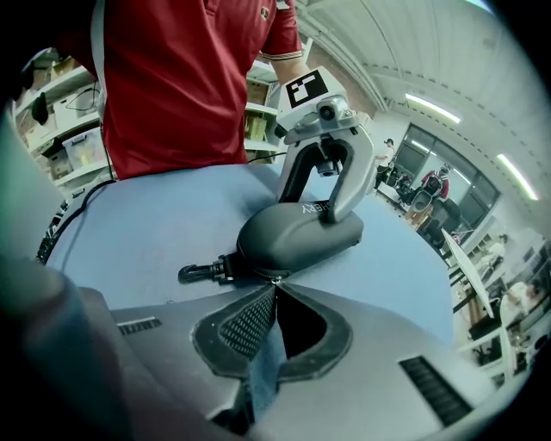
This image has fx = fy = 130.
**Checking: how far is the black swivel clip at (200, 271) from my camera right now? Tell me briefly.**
The depth is 10.3 centimetres.

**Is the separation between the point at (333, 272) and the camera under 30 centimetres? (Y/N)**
Y

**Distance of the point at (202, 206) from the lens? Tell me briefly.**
Maybe 17.4 centimetres.

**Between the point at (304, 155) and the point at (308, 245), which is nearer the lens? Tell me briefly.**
The closer one is the point at (308, 245).

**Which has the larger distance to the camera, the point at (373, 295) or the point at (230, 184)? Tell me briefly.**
The point at (230, 184), by depth.

